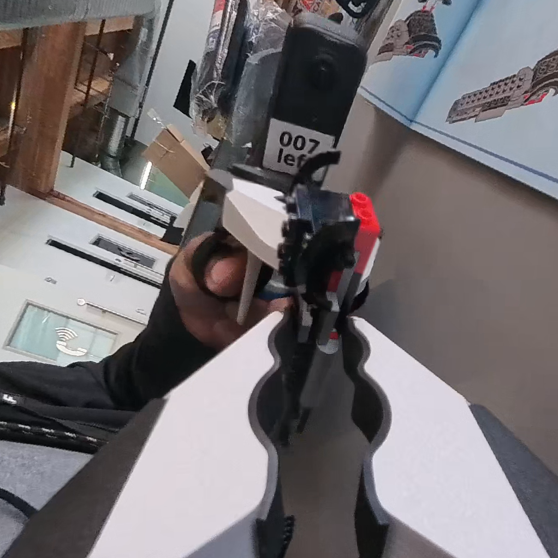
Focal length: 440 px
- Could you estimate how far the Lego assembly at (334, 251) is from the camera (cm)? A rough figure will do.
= 12
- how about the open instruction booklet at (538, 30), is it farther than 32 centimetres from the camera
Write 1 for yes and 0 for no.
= 0
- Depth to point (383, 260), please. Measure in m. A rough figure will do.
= 0.27
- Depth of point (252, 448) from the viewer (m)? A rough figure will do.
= 0.08
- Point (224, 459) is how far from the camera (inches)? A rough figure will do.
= 3
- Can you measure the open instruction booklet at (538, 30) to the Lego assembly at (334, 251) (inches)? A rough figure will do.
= 7
